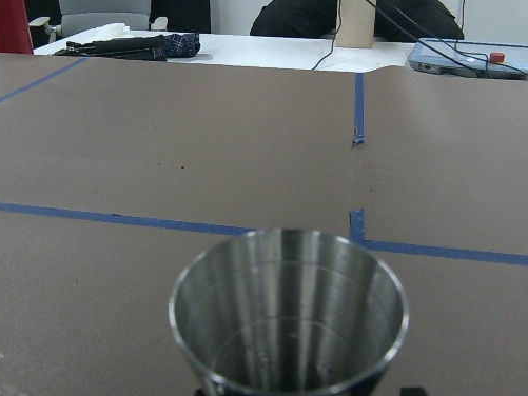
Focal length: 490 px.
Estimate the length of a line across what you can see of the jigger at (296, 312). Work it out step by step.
Actual span ≈ 4.8 cm
Opposite edges: (169, 312), (407, 312)
Span in pixels = 407 - 169 = 238 px
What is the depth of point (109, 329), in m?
0.246
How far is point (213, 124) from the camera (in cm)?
49.6
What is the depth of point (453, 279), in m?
0.283
